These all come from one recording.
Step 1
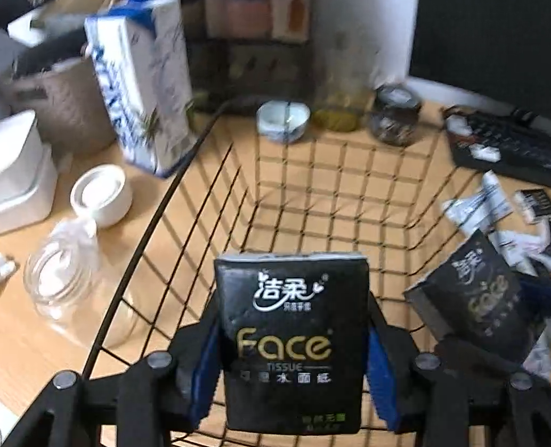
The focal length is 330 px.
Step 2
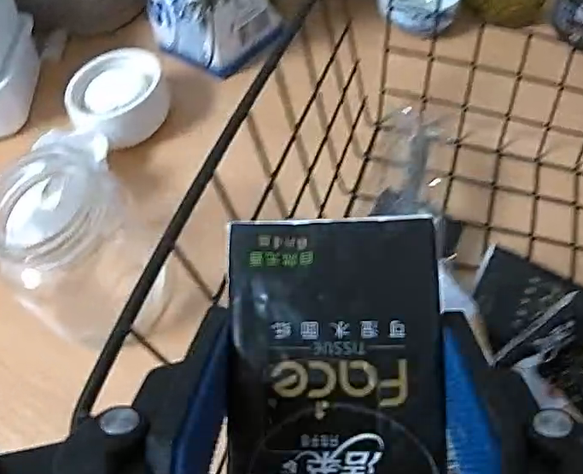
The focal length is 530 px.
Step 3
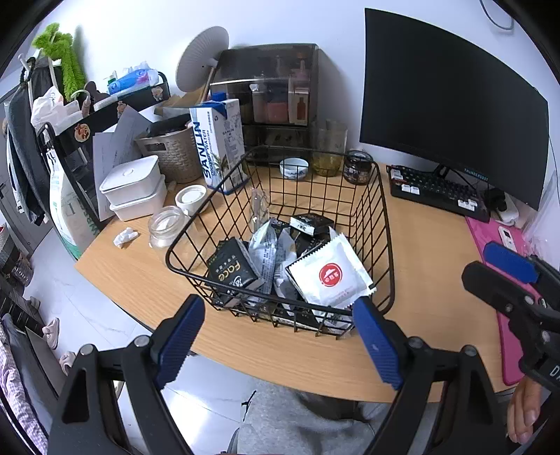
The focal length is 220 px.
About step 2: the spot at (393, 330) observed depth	10.7 centimeters
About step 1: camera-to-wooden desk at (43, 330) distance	24.8 centimeters
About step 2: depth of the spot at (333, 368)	10.6 centimeters
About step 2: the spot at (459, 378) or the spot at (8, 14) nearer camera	the spot at (459, 378)
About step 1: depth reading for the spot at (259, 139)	41.5 centimeters
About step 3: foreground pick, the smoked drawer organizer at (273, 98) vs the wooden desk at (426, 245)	the wooden desk
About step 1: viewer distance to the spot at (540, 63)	24.0 centimeters
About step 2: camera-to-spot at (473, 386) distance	8.9 centimeters
